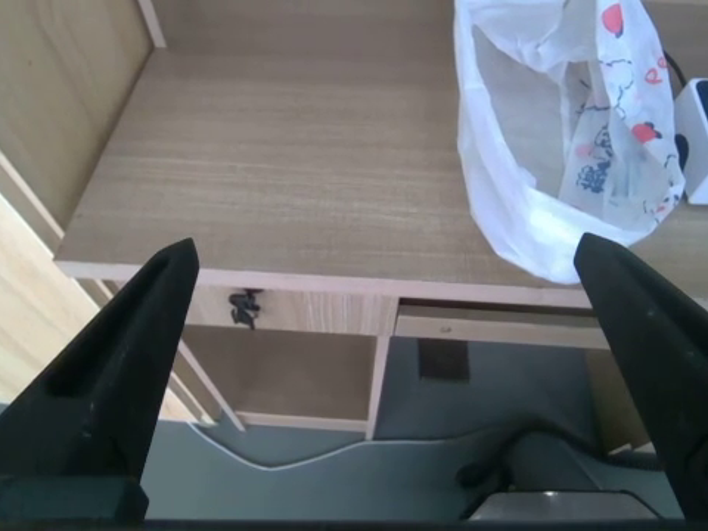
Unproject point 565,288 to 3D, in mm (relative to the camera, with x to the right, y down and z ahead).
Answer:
(180, 20, 421)

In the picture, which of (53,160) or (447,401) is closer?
(53,160)

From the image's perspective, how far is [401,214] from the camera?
1.531 feet

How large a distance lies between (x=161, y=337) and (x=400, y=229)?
365 millimetres

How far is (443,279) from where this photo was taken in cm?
42.6

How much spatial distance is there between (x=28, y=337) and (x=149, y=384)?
704 mm

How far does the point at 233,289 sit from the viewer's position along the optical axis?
459 mm

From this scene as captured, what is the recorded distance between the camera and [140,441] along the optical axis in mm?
95

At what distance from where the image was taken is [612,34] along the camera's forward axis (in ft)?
1.591

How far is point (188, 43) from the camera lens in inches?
24.28

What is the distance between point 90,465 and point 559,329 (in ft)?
1.696

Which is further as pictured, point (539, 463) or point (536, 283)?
point (539, 463)

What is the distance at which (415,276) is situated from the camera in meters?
0.426

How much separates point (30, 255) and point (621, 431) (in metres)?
1.033

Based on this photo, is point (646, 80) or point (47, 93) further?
point (646, 80)

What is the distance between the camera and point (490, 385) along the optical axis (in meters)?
1.101

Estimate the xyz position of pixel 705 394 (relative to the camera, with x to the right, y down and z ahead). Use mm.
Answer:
(60, 22, 84)
